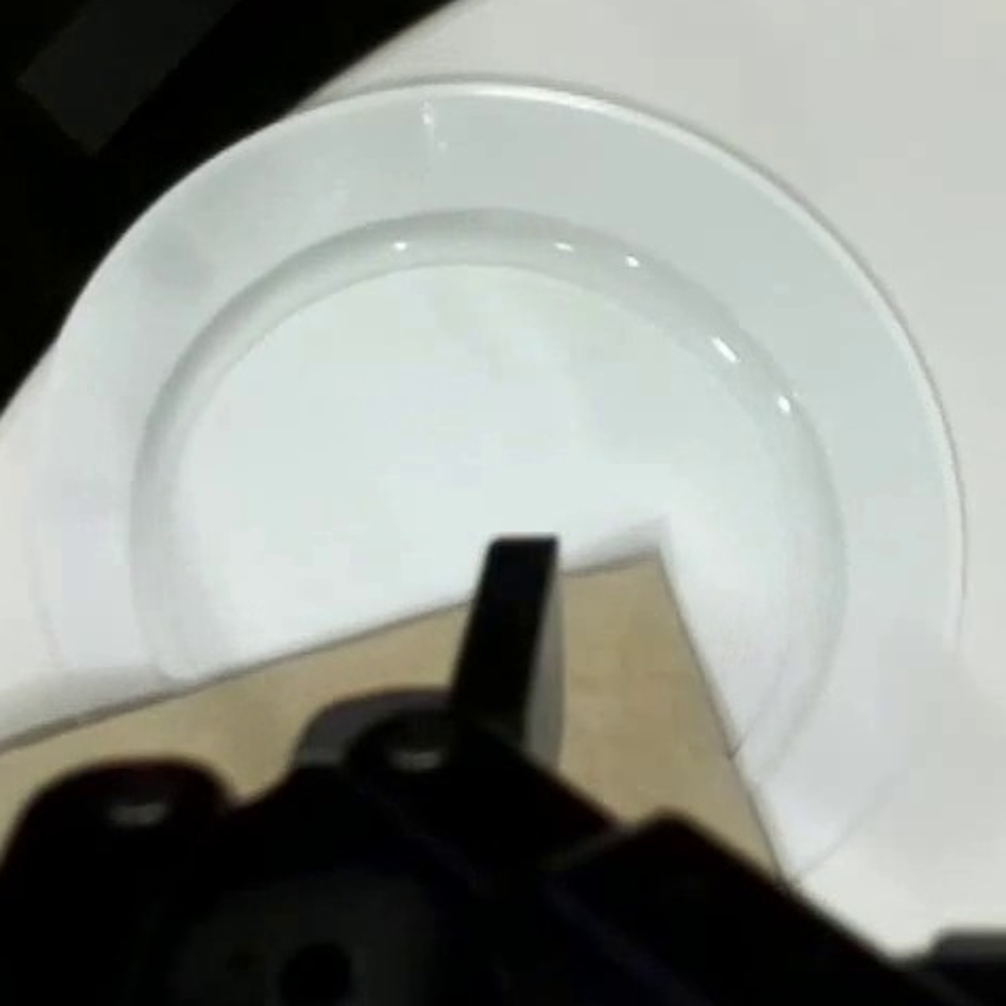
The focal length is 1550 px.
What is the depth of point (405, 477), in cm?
29.6
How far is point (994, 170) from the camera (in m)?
0.276
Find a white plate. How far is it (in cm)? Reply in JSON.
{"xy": [469, 320], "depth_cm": 28.8}
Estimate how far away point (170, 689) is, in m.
0.312
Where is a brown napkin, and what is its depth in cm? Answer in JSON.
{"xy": [647, 765], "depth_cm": 30.2}
